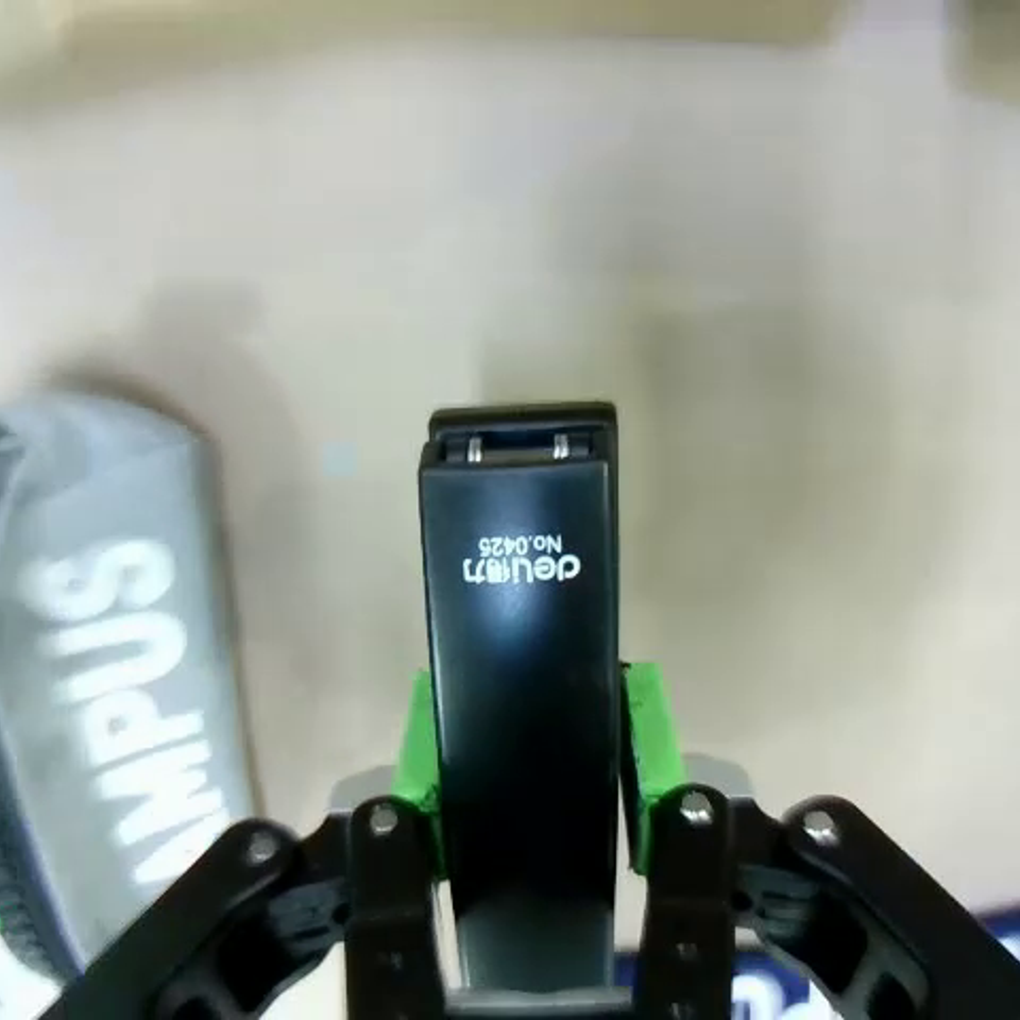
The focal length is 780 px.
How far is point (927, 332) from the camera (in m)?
0.162
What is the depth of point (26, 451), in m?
0.155
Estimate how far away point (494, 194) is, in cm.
16.6
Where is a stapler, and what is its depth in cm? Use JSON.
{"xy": [519, 617], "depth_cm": 10.7}
